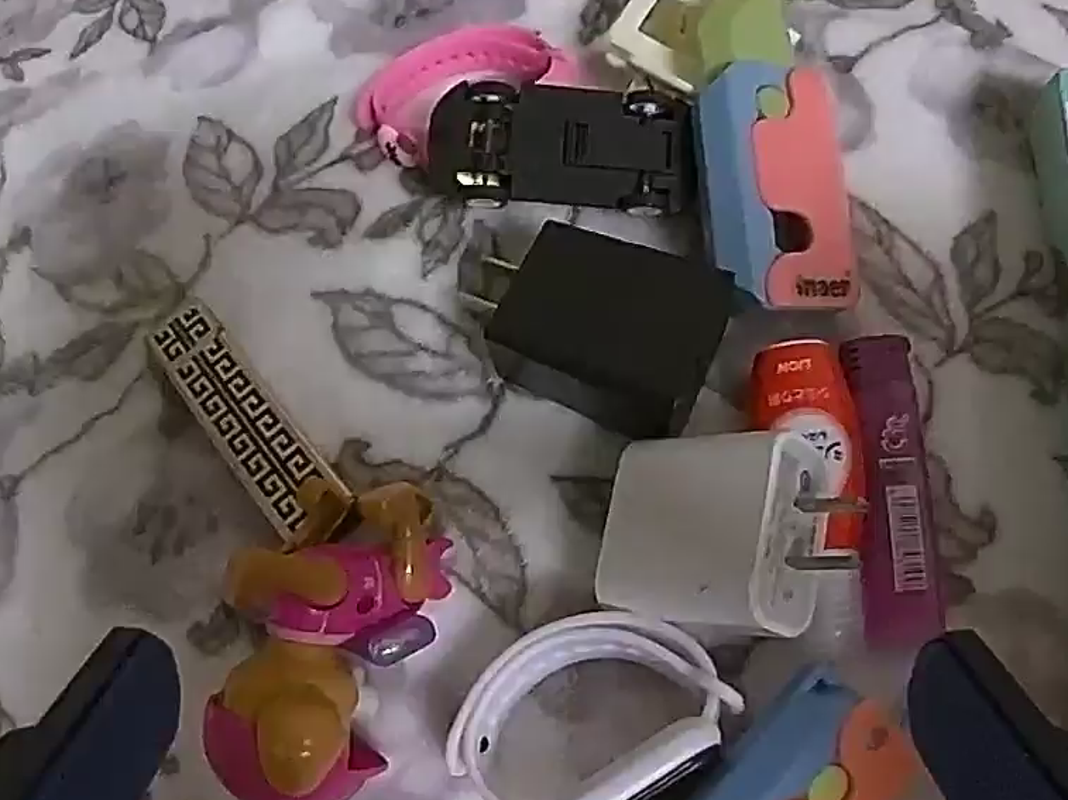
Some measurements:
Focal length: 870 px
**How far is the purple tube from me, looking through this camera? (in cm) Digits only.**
19.0

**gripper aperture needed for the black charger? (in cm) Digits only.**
5.4

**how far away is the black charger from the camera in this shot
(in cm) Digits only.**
20.5

